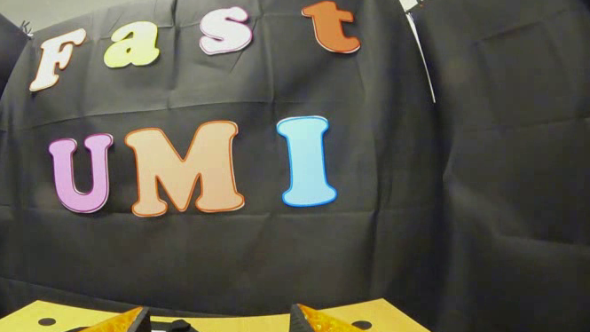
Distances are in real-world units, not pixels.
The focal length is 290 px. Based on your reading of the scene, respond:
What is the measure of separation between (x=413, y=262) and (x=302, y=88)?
710 mm

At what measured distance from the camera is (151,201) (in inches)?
31.54

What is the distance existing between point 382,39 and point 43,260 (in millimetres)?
1563

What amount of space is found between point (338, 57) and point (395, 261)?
0.763m

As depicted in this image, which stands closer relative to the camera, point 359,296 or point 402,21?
point 359,296

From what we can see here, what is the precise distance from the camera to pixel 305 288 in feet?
2.629

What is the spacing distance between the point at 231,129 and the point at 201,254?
17.21 inches

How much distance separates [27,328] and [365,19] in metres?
1.574

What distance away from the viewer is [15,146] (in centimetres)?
77.9

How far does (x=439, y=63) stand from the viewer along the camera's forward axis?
2.946ft

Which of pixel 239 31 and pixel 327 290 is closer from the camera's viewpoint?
pixel 327 290

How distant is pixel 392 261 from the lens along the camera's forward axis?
838 mm

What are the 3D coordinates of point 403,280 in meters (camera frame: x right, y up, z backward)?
(0.372, -0.386, -0.833)

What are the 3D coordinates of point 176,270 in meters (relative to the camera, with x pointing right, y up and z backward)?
(-0.349, -0.356, -0.779)

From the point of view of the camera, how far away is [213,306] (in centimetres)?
77.0

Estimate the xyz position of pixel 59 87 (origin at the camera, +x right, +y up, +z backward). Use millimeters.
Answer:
(-876, 400, -839)

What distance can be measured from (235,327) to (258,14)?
3.760 feet

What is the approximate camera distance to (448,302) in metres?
0.819

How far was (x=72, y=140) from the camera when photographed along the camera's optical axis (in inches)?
31.77

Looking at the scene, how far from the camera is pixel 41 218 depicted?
744mm

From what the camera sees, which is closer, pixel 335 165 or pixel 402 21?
pixel 335 165
